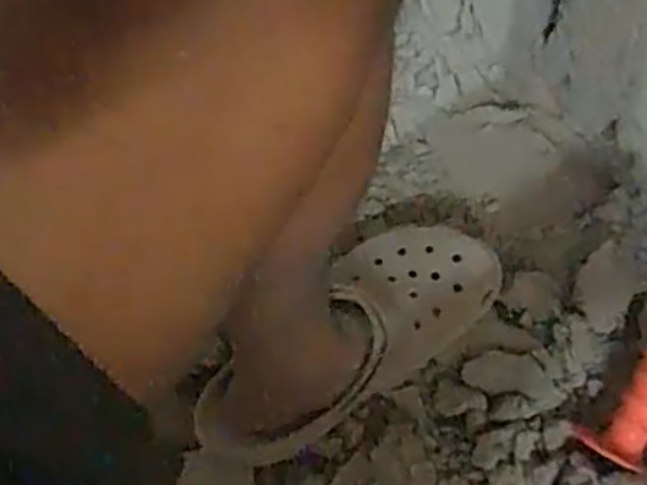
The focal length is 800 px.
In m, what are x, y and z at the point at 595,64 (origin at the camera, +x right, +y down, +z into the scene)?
(0.243, -0.159, 0.715)

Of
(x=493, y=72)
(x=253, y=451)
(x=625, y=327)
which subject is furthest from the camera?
(x=493, y=72)

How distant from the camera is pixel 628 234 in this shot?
0.74m

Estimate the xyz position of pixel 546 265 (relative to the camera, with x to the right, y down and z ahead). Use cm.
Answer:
(20.6, 2.1, 74.6)

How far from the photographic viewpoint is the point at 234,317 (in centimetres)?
65.3

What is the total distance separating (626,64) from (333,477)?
0.42m

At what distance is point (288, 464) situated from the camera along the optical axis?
65.9 centimetres

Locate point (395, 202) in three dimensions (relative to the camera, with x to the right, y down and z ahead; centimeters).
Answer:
(7.1, -4.0, 79.3)

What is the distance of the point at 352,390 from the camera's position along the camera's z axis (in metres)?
0.65

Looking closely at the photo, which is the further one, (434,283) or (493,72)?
(493,72)

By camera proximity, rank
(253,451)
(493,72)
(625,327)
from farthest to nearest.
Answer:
(493,72)
(625,327)
(253,451)

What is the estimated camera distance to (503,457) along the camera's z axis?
65.3 cm

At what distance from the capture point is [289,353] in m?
0.65

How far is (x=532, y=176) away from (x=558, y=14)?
158 millimetres

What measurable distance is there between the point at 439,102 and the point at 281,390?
1.172 feet

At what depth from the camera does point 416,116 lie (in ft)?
2.71

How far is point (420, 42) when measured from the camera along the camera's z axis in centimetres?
85.6

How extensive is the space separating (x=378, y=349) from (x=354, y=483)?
108mm

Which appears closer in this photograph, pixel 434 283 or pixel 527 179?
pixel 434 283

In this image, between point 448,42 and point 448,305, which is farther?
point 448,42

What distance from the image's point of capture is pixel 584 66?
0.73m

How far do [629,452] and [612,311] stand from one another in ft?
0.45

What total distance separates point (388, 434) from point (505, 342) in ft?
0.43
